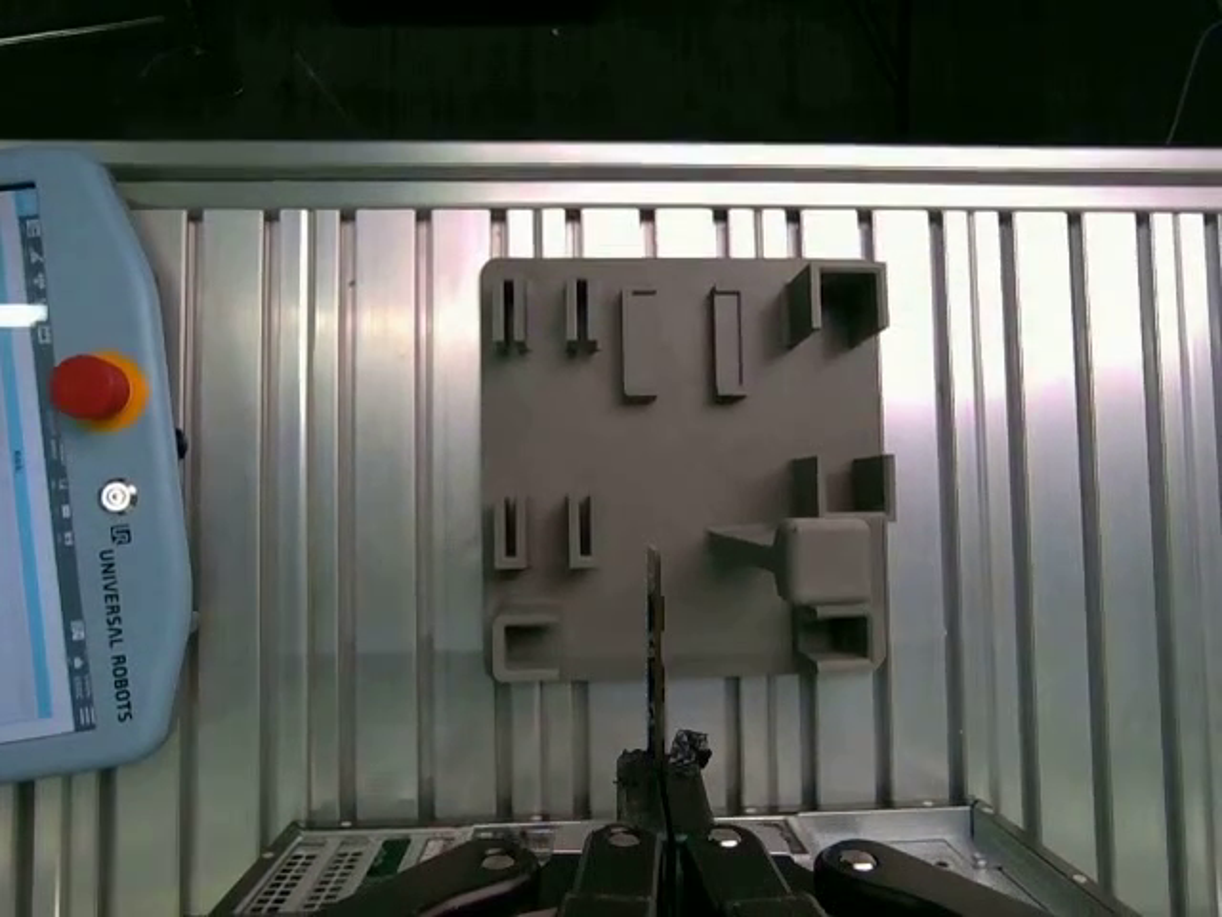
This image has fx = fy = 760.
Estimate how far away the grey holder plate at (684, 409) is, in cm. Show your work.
Actual size ≈ 21.4 cm
Edge pixels: (687, 260), (687, 675)
Size in the image = 675 - 260 = 415 px
Depth = focal length * actual size / size in the image = 760 * 21.4 / 415 = 39.2 cm
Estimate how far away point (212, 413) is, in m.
0.385
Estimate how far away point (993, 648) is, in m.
0.397
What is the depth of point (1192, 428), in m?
0.409
